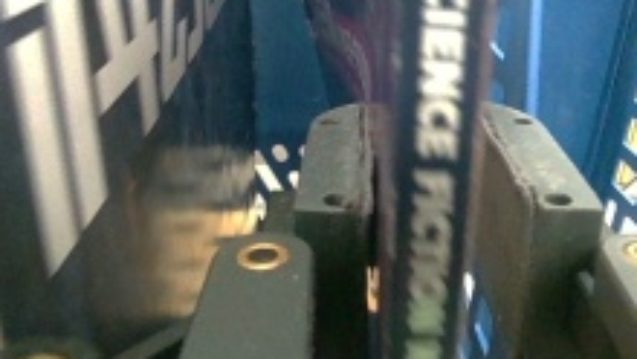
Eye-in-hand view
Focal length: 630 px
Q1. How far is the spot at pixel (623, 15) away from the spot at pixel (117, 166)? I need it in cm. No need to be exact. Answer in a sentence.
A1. The vector from the spot at pixel (623, 15) to the spot at pixel (117, 166) has a length of 21 cm.

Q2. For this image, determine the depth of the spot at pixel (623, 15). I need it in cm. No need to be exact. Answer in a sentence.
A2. In camera coordinates, the spot at pixel (623, 15) has a depth of 23 cm.

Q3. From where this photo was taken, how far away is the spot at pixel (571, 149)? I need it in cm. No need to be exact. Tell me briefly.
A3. The spot at pixel (571, 149) sits 26 cm from the camera.

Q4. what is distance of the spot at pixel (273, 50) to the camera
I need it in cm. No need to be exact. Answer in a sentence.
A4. From the viewpoint of this photo, the spot at pixel (273, 50) is 23 cm away.

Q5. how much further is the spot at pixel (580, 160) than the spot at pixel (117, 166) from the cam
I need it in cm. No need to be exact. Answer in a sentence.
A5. Seen from the camera, the spot at pixel (580, 160) lies further off than the spot at pixel (117, 166) by about 18 cm.

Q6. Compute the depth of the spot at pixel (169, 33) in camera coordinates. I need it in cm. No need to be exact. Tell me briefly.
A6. The spot at pixel (169, 33) sits 10 cm from the camera.

